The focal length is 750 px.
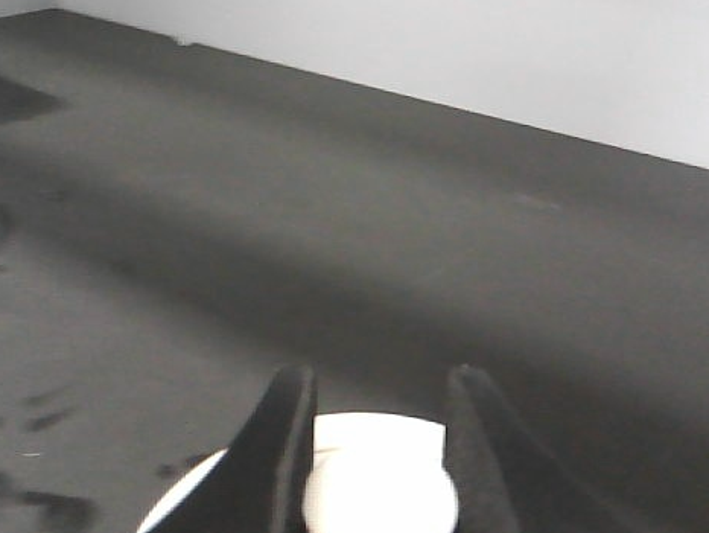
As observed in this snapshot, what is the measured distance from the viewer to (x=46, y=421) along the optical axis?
37.4 cm

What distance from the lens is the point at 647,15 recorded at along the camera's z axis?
64.0cm

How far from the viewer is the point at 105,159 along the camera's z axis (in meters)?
0.64

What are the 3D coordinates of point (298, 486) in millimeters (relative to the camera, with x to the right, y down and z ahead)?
(-7, 29, 100)

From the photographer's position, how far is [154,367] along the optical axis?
411 millimetres

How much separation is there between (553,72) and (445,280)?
12.64 inches

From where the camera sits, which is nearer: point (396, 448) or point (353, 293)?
point (396, 448)

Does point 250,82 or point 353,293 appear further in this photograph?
point 250,82

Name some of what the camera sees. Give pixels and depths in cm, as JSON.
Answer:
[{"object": "wall", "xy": [504, 5], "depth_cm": 70.7}]

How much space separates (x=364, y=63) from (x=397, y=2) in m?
0.08

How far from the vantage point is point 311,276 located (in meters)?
0.49

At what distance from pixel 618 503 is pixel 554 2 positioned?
49.2 centimetres

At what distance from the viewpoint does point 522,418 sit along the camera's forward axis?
0.39 m

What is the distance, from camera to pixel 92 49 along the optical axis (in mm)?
908

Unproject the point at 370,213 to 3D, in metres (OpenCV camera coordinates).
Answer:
(0.013, -0.040, 0.572)

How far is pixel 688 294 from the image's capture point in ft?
1.61

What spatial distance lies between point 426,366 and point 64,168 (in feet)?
1.21

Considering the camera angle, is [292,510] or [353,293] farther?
[353,293]
